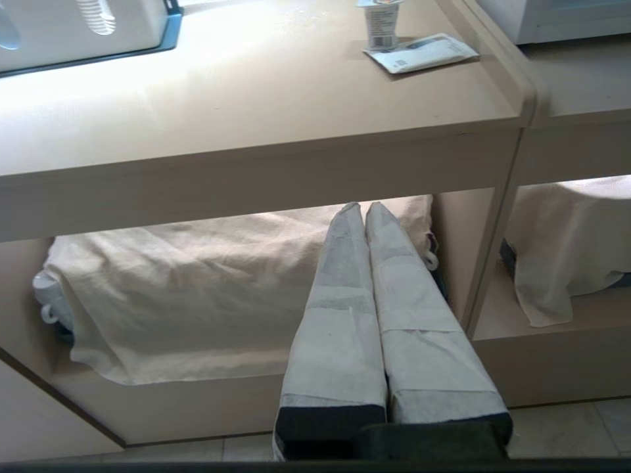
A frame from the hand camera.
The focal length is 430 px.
depth excess of the spot at pixel (218,240) over the spot at pixel (295,128) - 32.9 cm.
depth reading for the spot at pixel (545,259) - 79.0 cm.
the spot at pixel (206,206) observed depth - 51.8 cm.
closer to camera (the spot at pixel (175,170) vs the spot at pixel (596,296)) - The spot at pixel (175,170).
distance camera to the spot at pixel (208,325) - 82.1 cm.
dist the spot at pixel (218,240) to the spot at pixel (596,296) - 74.8 cm.
